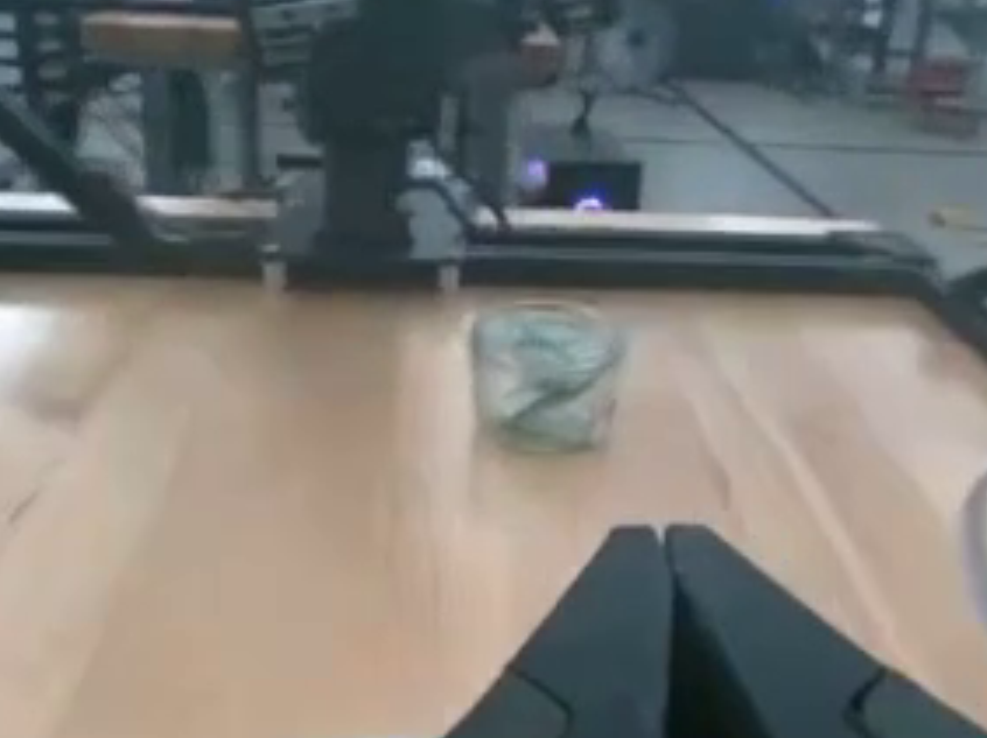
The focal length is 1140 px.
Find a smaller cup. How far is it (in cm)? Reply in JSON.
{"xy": [554, 386], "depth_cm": 51.2}
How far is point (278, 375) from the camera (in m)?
0.581
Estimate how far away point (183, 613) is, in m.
0.390
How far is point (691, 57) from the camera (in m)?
4.659
